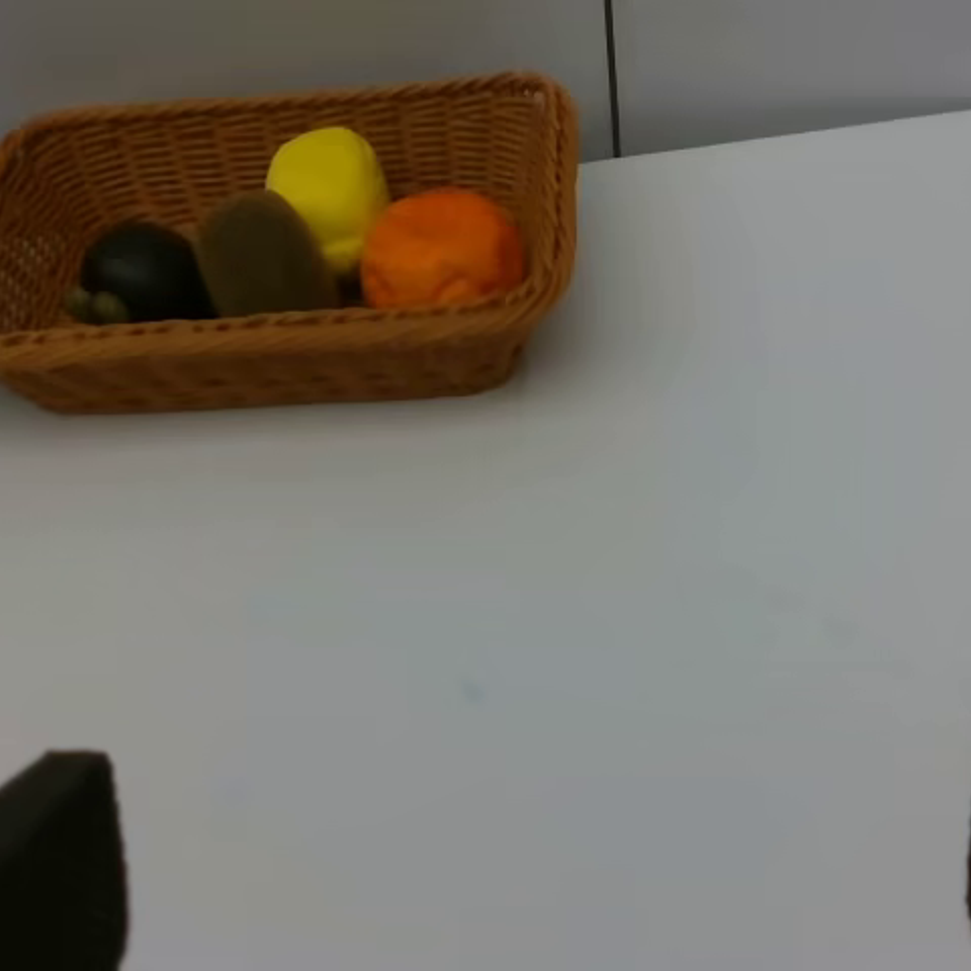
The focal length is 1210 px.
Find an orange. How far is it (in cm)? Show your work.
Pixel: (446, 243)
Edge pixels: (363, 254), (520, 239)
Size in pixels = sqrt((520 - 363)^2 + (254 - 239)^2) = 158 px
Physical size: about 6.9 cm
Distance = focal length * physical size / size in pixels = 1210 * 6.9 / 158 = 52.8 cm
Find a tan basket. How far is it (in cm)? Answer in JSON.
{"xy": [81, 170], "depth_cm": 64.5}
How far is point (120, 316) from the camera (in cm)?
54.5
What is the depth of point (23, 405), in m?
0.58
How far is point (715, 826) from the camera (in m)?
0.40
